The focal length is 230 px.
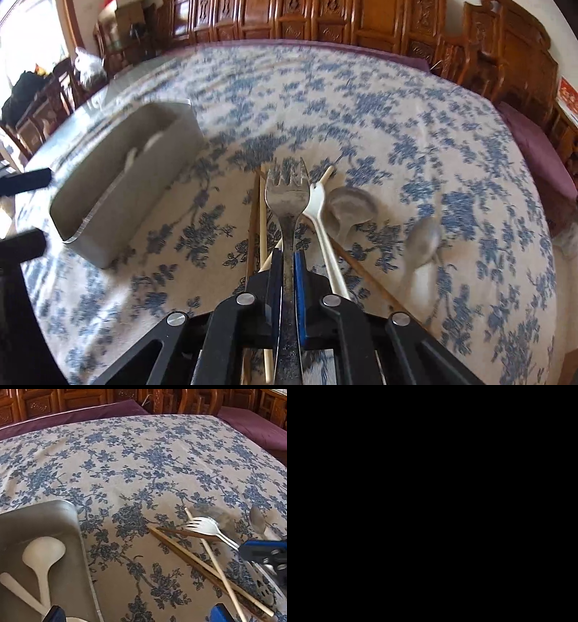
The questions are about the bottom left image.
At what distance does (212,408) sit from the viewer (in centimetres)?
83.2

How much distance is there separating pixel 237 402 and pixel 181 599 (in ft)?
5.11

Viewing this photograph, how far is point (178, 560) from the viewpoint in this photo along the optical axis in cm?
26.8

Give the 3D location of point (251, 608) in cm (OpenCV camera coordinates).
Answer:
(12.2, 11.0, 21.7)

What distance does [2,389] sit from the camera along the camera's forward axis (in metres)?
0.98

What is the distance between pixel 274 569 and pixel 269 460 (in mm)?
445

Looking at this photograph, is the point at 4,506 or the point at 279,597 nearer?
the point at 279,597

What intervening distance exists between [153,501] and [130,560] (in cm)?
11.9

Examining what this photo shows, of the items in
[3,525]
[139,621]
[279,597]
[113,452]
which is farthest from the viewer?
[113,452]

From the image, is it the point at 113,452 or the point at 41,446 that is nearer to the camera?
the point at 113,452

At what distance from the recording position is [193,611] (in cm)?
21.6

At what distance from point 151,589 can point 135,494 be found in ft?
0.56

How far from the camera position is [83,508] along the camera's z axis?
1.098ft

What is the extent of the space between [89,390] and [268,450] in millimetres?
964

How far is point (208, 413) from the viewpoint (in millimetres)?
863

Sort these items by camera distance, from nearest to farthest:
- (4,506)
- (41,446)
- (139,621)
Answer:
(139,621), (4,506), (41,446)

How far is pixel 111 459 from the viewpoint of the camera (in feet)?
1.49

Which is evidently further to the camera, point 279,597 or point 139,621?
point 279,597

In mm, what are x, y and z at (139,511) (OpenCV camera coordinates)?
(-7, 8, 333)

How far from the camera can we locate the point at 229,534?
0.31 metres

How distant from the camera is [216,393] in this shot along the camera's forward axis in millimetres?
791

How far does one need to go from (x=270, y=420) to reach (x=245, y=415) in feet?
0.84

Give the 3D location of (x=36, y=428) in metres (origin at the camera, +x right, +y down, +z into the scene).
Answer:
(-0.485, -0.378, 0.951)
